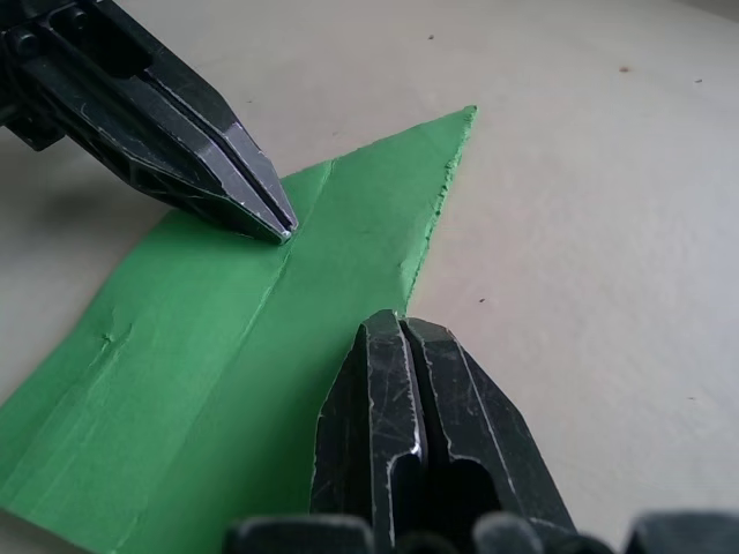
Prompt: Depth reading at the surface at [509, 342] (cm)? Digits only.
Response: 10.5

Prompt: distance camera the surface at [295, 390]
Measure in cm. Digits only.
Response: 10.0

Prompt: What's the range from the camera to the surface at [113, 91] (cm)? Digits only.
Response: 11.0

Prompt: What's the camera depth reading for the surface at [313, 244] (cm)? Digits only.
Response: 12.5

Prompt: please estimate depth for the surface at [588, 221]
Measure in cm. Digits only.
Response: 12.5

Prompt: Camera distance of the surface at [634, 256] (cm)? Digits only.
Response: 11.7

